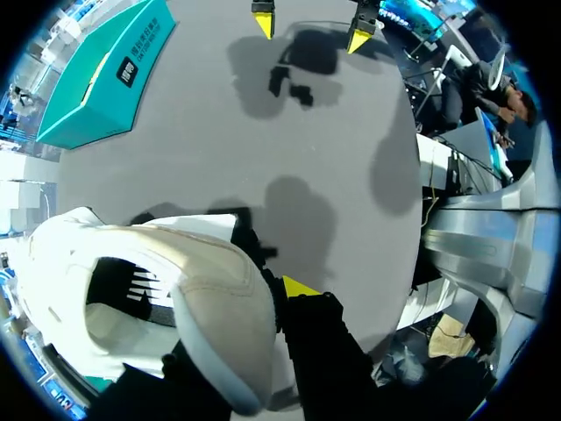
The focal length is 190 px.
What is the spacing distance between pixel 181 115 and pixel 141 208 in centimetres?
18.2

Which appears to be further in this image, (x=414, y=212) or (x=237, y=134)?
(x=414, y=212)

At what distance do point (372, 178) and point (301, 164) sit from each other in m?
0.132

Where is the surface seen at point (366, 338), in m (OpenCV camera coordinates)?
(0.208, 0.288, 0.306)

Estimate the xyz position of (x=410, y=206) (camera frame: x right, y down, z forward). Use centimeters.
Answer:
(27.7, -0.7, 30.4)

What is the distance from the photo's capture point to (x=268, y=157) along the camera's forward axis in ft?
0.935

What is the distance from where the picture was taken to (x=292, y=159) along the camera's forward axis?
287 mm

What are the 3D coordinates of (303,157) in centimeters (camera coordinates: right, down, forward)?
(4.7, -8.5, 28.8)

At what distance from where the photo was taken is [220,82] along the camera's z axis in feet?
0.903

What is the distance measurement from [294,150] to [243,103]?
123 mm

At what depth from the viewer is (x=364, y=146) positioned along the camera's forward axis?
29.4 cm

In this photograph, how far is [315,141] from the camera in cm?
28.9

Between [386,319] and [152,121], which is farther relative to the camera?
[386,319]

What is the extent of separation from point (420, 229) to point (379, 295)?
16.6 cm

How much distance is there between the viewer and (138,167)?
0.270 m

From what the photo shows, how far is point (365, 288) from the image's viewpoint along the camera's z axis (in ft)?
0.988

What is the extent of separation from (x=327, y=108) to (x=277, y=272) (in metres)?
0.298

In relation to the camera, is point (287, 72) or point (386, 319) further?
point (386, 319)

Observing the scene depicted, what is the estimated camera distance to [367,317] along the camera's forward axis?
30.4 cm

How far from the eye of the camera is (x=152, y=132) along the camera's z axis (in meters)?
0.270

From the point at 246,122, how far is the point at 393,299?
1.491 feet
